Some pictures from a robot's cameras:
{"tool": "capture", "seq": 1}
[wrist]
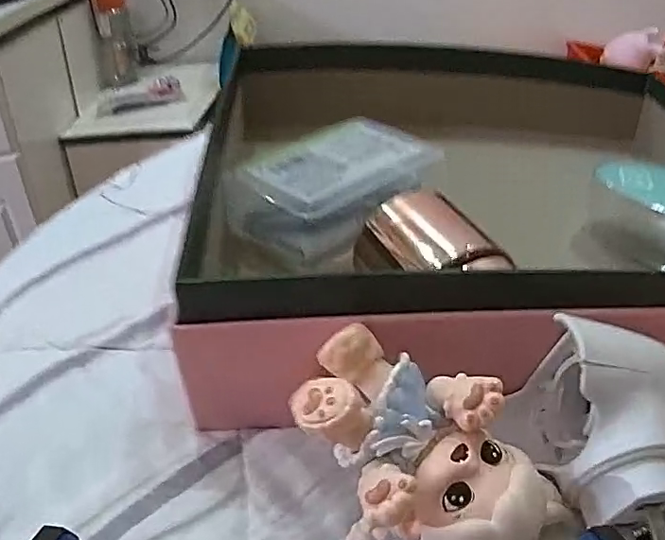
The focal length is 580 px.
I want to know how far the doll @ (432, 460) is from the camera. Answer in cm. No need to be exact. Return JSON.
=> {"result_cm": 14}
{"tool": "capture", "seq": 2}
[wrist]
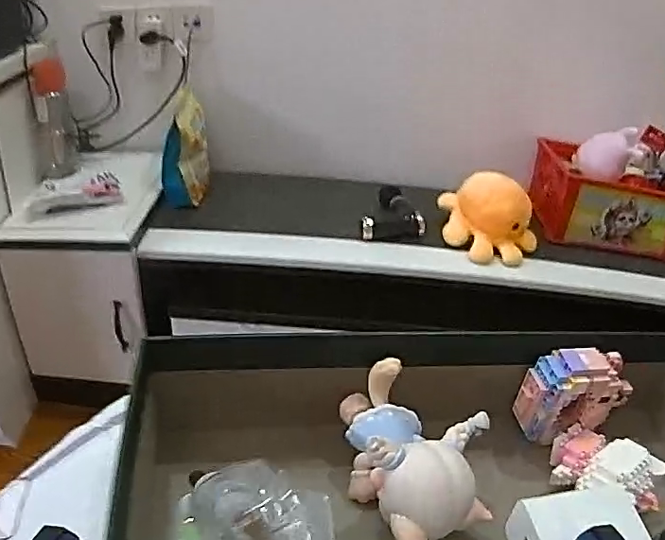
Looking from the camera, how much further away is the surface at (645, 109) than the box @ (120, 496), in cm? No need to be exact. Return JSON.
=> {"result_cm": 104}
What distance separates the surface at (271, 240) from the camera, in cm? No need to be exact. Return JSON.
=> {"result_cm": 106}
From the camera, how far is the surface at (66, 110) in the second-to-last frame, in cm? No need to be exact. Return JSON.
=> {"result_cm": 113}
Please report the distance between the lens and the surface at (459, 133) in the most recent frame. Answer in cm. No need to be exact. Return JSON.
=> {"result_cm": 127}
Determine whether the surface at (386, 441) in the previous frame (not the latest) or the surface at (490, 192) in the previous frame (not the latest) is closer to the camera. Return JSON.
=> {"result": "surface at (386, 441) in the previous frame (not the latest)"}
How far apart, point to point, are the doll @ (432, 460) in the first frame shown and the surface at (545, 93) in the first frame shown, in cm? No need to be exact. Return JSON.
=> {"result_cm": 30}
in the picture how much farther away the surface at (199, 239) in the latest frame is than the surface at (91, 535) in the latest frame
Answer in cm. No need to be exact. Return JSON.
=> {"result_cm": 83}
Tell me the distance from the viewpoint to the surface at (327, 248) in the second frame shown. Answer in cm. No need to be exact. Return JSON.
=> {"result_cm": 105}
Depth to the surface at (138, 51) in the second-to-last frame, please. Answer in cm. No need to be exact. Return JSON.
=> {"result_cm": 135}
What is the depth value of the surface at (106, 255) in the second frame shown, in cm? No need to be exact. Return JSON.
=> {"result_cm": 100}
